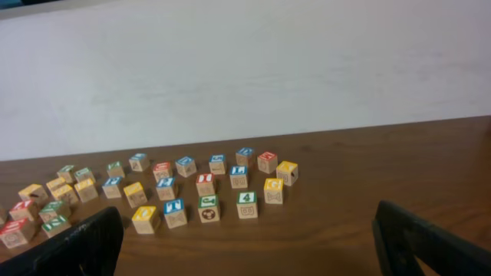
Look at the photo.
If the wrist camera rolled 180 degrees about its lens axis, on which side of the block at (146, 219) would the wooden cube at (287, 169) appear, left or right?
Left.

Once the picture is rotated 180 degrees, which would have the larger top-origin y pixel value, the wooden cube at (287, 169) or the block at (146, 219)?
The wooden cube.

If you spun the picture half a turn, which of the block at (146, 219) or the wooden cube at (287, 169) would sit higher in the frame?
The block.

